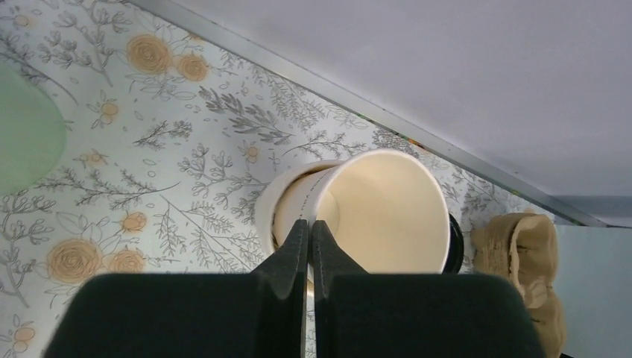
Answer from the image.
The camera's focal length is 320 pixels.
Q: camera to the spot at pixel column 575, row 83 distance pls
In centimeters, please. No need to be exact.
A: 28
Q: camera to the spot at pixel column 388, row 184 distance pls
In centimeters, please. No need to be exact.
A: 19
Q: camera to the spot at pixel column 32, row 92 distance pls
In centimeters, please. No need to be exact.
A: 25
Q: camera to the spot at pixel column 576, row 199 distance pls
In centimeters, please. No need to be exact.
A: 58
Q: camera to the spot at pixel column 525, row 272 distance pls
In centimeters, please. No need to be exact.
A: 45
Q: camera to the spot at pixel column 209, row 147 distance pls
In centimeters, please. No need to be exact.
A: 33
